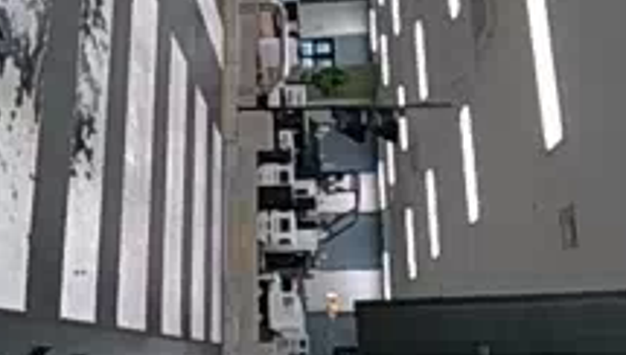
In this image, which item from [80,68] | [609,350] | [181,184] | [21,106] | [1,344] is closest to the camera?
[609,350]

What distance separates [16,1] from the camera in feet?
7.279

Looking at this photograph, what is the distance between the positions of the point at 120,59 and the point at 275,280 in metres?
4.920

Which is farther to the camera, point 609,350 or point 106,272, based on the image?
point 106,272

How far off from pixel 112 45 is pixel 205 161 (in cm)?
262.0

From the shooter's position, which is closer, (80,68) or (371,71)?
(80,68)

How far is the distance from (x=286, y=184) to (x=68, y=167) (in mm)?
5390

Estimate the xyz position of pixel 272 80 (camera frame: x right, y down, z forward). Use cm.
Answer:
(-53.3, -120.0, 786.9)

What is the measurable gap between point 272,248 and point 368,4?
336.3 cm

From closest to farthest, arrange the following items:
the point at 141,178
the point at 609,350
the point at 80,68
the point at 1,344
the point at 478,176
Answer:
1. the point at 609,350
2. the point at 1,344
3. the point at 80,68
4. the point at 141,178
5. the point at 478,176

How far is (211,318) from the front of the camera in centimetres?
579.9

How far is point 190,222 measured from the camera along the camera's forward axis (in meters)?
5.069

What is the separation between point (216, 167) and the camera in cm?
647.2

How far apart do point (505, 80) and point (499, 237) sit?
125.4cm

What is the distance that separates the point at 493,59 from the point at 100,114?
361.1 centimetres

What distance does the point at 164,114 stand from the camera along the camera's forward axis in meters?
4.346

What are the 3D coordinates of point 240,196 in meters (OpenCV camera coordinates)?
(-0.843, 0.218, 7.102)

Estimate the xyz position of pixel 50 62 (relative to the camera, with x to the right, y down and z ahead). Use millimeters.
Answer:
(-1086, -478, 2512)

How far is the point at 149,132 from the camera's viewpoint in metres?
3.982

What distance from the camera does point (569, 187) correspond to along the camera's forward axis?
164.45 inches

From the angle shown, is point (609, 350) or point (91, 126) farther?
point (91, 126)

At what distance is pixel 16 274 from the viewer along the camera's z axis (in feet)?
6.949

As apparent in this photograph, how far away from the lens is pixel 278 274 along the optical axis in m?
7.952
